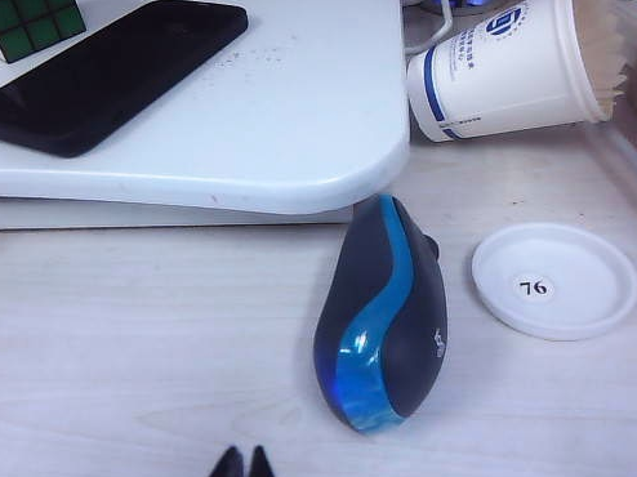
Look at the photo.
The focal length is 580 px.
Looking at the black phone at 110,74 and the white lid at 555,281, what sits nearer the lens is the white lid.
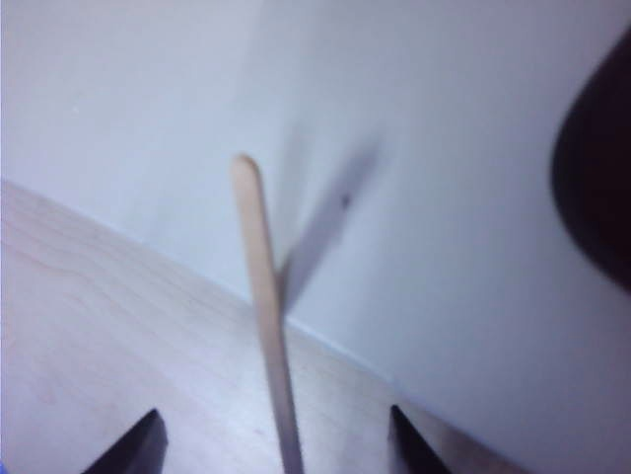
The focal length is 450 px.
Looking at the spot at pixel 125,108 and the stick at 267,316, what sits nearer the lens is the stick at 267,316.
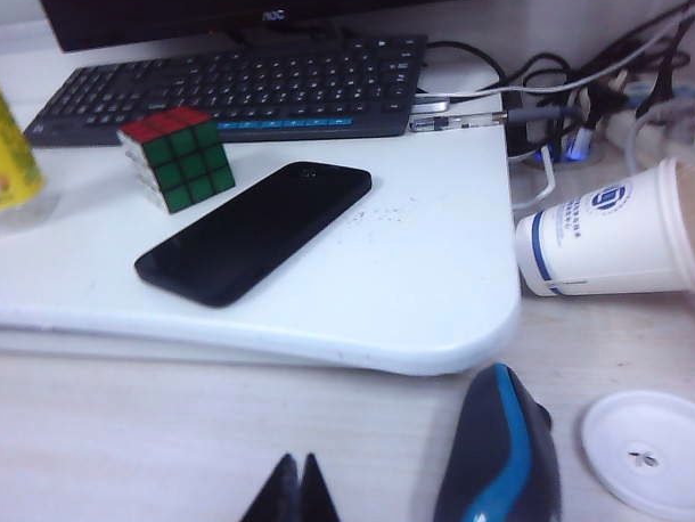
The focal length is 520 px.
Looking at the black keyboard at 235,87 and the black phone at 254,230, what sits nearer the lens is the black phone.
